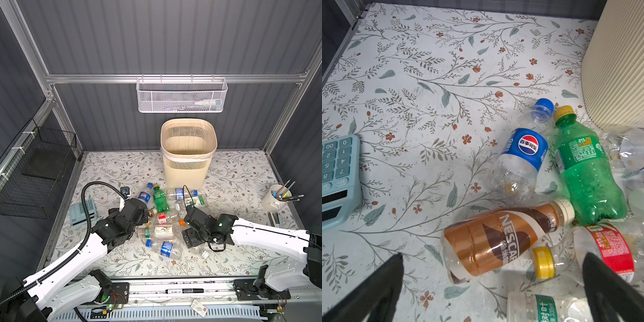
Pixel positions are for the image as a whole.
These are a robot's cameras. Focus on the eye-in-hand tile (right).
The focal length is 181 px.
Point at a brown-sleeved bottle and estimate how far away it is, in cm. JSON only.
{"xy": [496, 239], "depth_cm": 18.9}
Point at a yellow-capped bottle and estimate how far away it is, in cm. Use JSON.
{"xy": [542, 261], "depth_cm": 19.5}
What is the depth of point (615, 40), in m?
0.241
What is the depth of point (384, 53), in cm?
37.4
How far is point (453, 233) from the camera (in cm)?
19.0
